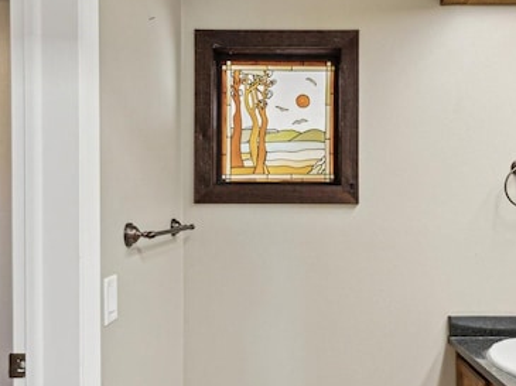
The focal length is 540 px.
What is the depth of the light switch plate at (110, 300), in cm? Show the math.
Edges: (110, 275), (110, 324)
Actual span ≈ 13.4 cm
Span in the image = 324 − 275 = 49 px
Depth = focal length × actual span ÷ span in the image = 540 × 13.4 ÷ 49 = 147.7 cm
